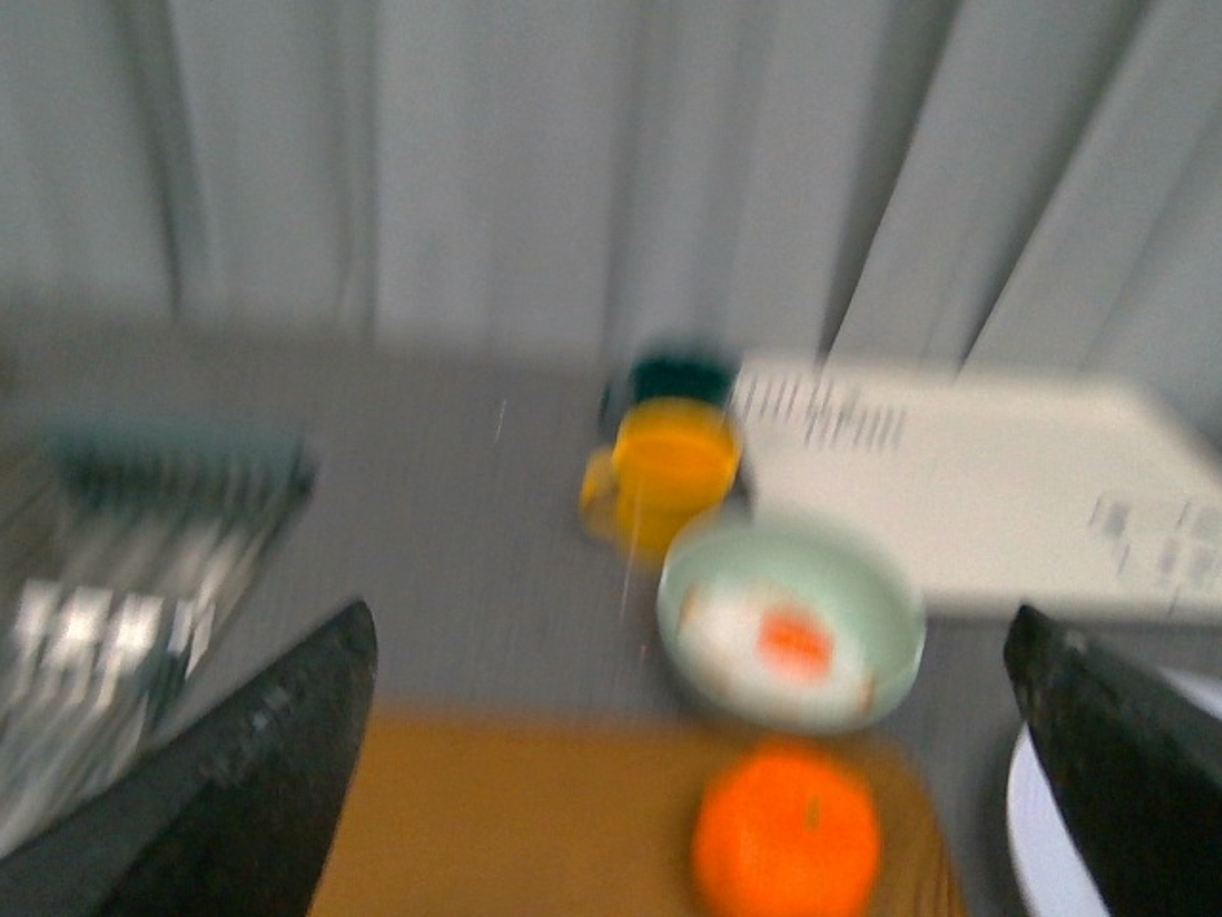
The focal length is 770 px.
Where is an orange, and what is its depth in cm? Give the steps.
Position in the image: (787, 845)
Edges: (695, 830), (879, 830)
Size in the image = 879 - 695 = 184 px
Real size: about 7.0 cm
Distance = focal length * real size / size in the image = 770 * 7.0 / 184 = 29.3 cm
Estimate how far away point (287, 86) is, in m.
0.57
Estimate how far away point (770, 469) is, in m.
0.55
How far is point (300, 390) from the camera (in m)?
0.59
